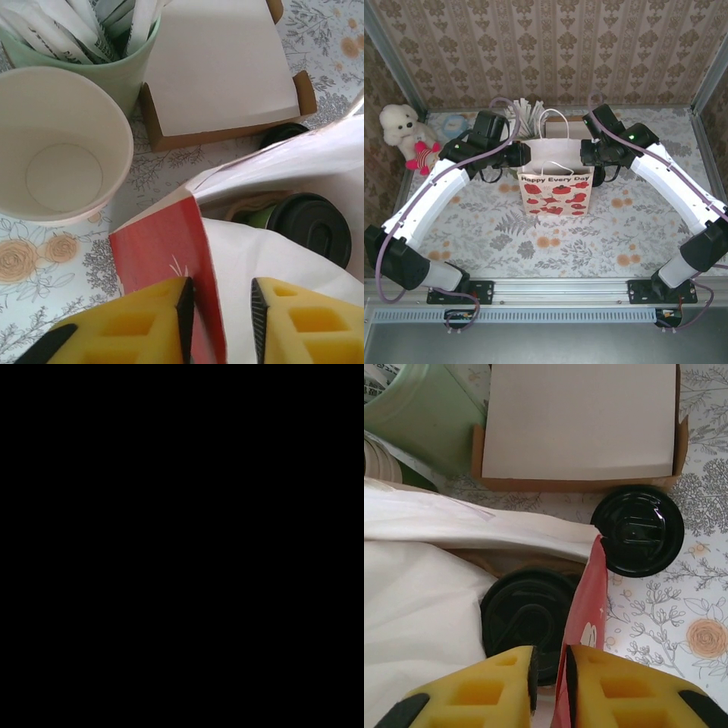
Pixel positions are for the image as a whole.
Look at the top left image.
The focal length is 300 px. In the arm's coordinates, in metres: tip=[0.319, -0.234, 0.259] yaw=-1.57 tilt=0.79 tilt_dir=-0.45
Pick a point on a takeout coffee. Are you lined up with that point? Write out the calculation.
Takeout coffee: pixel (309, 228)
Where the gripper would land if lowered straight down: (129, 266)
Gap right in the image ≈ 0.132 m
Gap up in the image ≈ 0.033 m
Image right, in the arm's axes = (cos(yaw), sin(yaw)) = (cos(-1.57), sin(-1.57)) = (0.001, -1.000)
Image up, in the arm's axes = (-sin(yaw), cos(yaw)) = (1.000, 0.001)
Move = gap right × image right + gap up × image up = 0.132 × (0.001, -1.000) + 0.033 × (1.000, 0.001) = (0.033, -0.132) m
Target = tip + move = (0.319, -0.234) + (0.033, -0.132) = (0.352, -0.366) m
Length of the move = √(0.033² + (-0.132)²) = 0.136 m
Lined up (within 0.02 m)? 0.136 ≥ 0.02, so no
